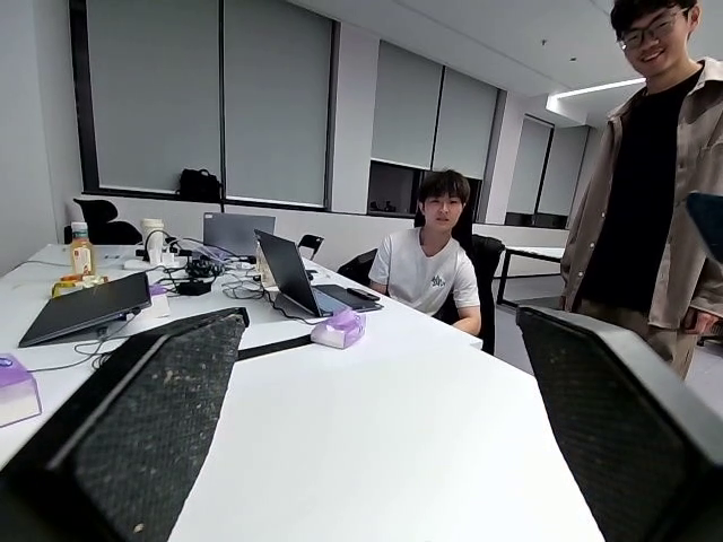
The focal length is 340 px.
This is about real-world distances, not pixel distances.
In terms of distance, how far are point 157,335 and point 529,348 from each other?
88 millimetres

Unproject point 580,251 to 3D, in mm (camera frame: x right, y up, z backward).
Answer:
(663, 133, -1093)

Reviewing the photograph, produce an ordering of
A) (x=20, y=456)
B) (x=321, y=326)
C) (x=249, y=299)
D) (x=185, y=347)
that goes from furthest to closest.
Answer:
(x=249, y=299) > (x=321, y=326) > (x=185, y=347) > (x=20, y=456)

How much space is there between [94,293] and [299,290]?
1.733 feet

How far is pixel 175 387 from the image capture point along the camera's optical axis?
0.067 metres

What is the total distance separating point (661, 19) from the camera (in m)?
0.819

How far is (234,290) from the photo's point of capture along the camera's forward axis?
1.199 meters

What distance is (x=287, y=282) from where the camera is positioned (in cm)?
103.8

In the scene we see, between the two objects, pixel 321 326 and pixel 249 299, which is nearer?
pixel 321 326

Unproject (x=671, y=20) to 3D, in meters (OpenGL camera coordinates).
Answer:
(0.740, 0.673, -0.816)

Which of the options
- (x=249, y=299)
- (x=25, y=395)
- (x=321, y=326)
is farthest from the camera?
(x=249, y=299)

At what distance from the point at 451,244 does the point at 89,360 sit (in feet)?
3.760

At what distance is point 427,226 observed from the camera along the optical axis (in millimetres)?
1332

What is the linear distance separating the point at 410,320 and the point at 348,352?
34.5 cm

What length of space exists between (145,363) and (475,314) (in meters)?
1.334

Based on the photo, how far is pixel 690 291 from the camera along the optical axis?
872 millimetres

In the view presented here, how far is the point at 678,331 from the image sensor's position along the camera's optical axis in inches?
35.53

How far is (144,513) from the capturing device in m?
0.058

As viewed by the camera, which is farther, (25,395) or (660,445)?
(25,395)

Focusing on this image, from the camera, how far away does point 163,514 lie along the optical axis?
0.206ft

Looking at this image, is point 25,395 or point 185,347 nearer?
point 185,347

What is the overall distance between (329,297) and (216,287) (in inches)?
16.23

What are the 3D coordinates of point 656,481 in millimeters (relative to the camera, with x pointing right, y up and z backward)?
(43, -28, -51)
